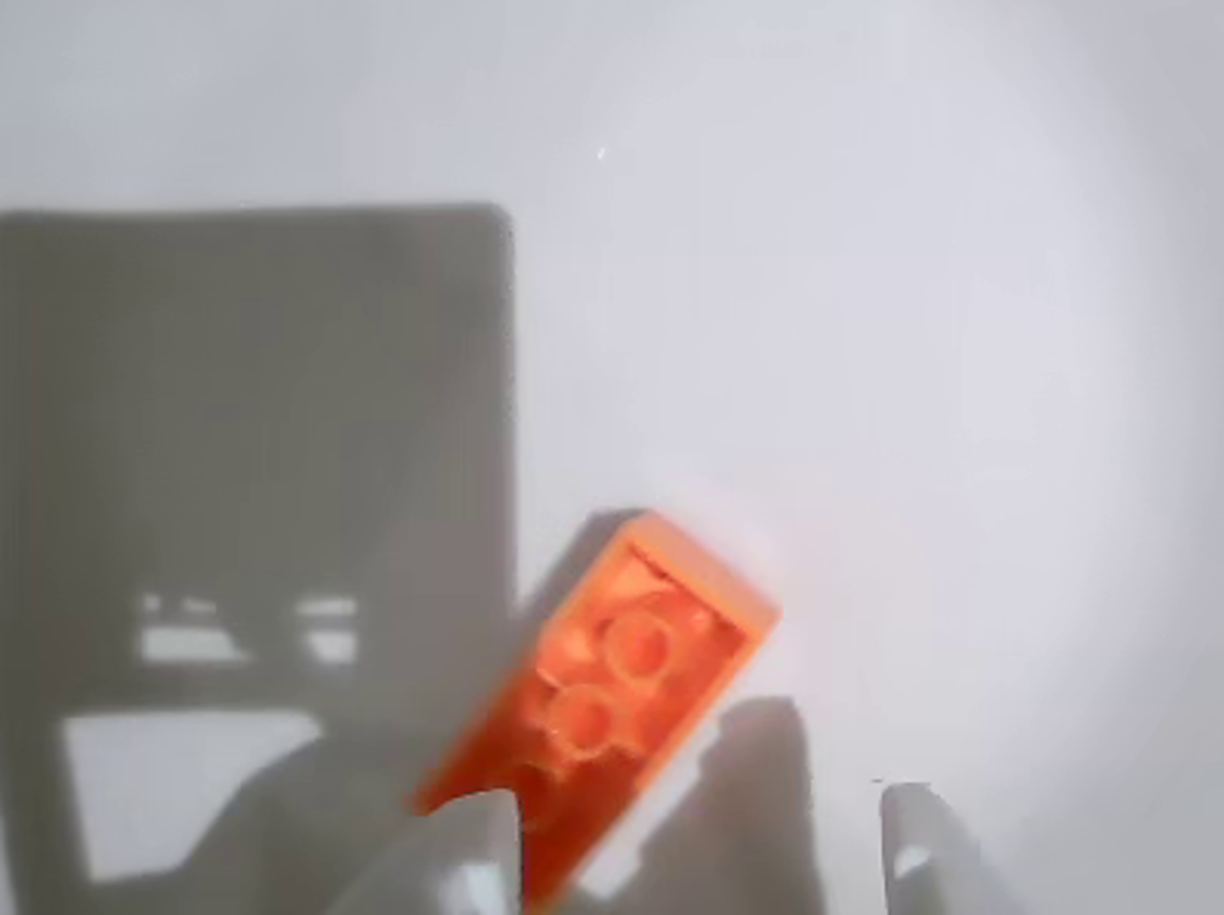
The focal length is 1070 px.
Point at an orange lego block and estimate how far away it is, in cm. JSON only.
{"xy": [602, 697], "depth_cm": 11.5}
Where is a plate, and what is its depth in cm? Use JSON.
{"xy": [1139, 97], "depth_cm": 12.0}
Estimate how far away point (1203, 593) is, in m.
0.113
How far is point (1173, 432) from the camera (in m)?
0.117
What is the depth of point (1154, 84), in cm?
11.9
